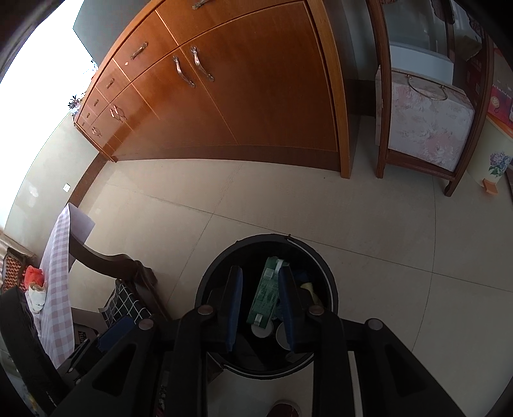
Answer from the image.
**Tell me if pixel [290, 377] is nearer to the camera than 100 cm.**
Yes.

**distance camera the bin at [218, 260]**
The depth is 35.0 cm.

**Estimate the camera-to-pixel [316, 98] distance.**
That's 41.4 cm.

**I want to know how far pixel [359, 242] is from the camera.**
Roughly 50.4 cm from the viewpoint.

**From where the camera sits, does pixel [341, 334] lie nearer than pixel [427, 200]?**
Yes.

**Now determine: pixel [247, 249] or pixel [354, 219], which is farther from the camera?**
It would be pixel [354, 219].

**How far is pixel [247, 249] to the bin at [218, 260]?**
5.7 cm or so.

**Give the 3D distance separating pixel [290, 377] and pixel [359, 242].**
roughly 41.8 cm

